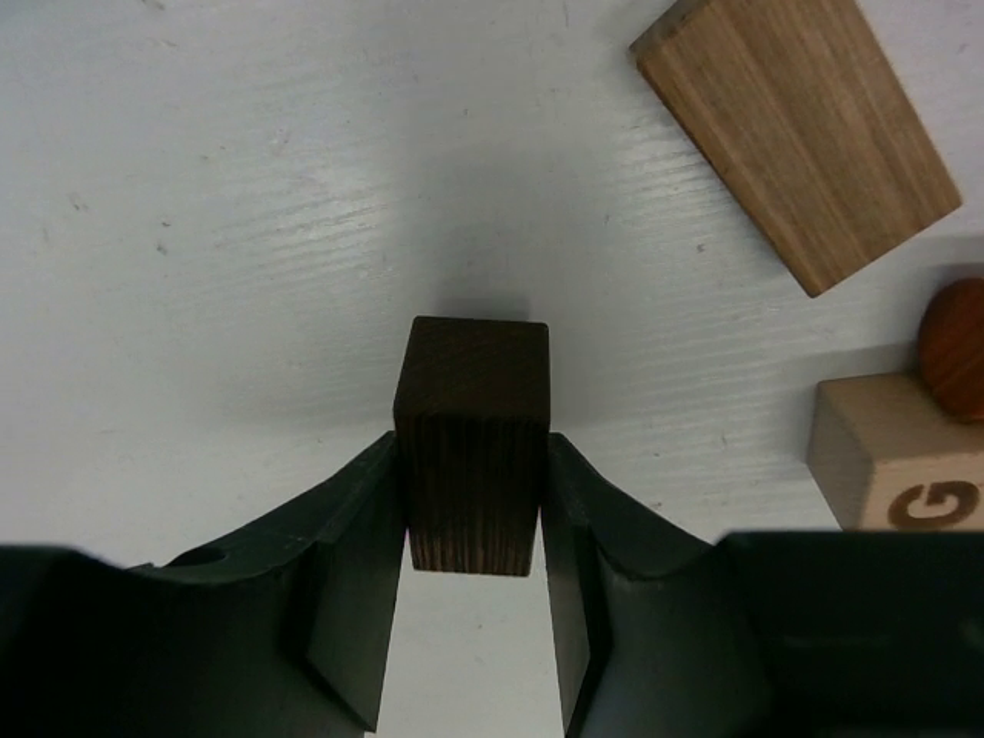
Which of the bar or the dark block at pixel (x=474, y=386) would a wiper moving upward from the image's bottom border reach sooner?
the dark block
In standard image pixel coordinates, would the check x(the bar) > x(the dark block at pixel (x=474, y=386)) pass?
yes
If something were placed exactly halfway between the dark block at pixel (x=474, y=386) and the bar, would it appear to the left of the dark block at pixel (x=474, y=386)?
no
